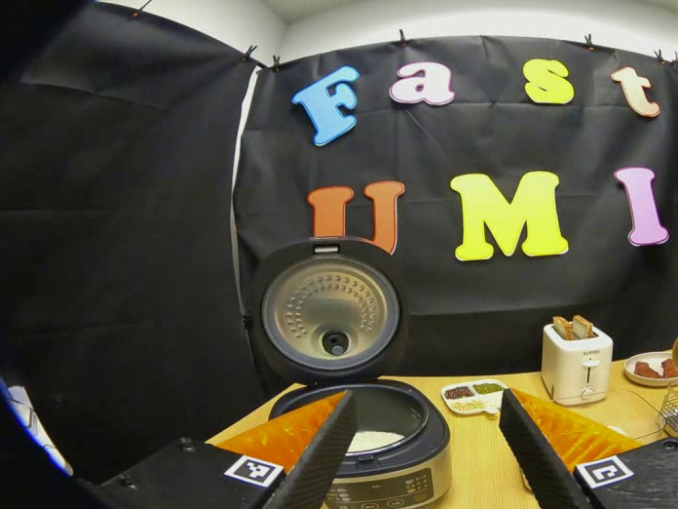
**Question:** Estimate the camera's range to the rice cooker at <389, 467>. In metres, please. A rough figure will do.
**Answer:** Somewhere near 0.23 m.

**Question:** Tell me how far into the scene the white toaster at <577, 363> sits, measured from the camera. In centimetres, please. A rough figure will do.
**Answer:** Around 42 cm.

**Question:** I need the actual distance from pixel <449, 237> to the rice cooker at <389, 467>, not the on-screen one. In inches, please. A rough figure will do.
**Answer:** Close to 30 in.

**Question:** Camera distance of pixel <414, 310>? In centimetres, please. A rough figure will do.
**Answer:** Estimated at 89 cm.

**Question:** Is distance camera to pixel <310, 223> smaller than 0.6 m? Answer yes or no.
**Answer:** no

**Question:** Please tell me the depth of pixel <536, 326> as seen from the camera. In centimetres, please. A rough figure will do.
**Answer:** Its depth is about 75 cm.

